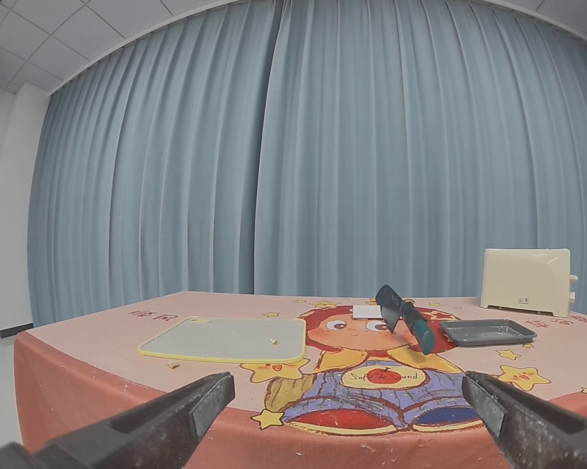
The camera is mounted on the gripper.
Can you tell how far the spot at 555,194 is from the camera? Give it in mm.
approx. 898 millimeters
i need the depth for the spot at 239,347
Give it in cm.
approx. 33.1 centimeters
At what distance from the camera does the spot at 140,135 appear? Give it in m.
approx. 1.621 meters
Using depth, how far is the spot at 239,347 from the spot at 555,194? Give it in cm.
approx. 174.0 centimeters
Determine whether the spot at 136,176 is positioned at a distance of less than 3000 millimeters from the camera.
yep
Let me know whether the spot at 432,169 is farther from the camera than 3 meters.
nope
